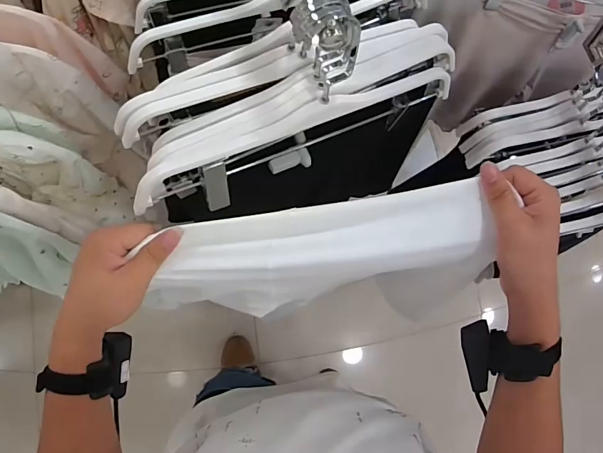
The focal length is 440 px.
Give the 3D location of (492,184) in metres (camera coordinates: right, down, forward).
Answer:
(0.168, -0.029, 0.359)

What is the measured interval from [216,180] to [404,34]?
0.818ft

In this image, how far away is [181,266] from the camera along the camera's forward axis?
0.373 metres

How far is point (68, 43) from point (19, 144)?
19.1 cm

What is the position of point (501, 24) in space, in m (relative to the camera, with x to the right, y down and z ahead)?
(0.277, -0.239, 0.489)

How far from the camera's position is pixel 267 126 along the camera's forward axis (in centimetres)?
37.5

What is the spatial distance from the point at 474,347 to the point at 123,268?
34.0 cm

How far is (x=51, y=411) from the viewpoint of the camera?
13.06 inches

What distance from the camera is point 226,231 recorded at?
0.366 meters

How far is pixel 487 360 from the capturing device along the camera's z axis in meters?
0.400

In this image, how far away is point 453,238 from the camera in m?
0.378

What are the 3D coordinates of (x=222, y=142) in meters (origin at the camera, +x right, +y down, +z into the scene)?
(-0.068, -0.072, 0.371)

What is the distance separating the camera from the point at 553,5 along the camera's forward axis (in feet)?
1.778

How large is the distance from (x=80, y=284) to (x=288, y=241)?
182 millimetres

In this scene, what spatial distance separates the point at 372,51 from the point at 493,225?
7.97 inches

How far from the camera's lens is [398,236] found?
386 millimetres

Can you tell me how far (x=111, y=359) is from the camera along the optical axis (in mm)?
403
